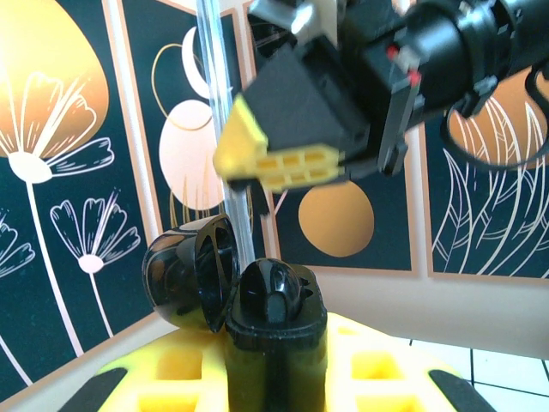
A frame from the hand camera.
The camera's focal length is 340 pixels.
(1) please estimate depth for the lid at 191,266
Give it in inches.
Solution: 2.8 inches
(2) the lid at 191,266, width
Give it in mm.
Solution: 23 millimetres
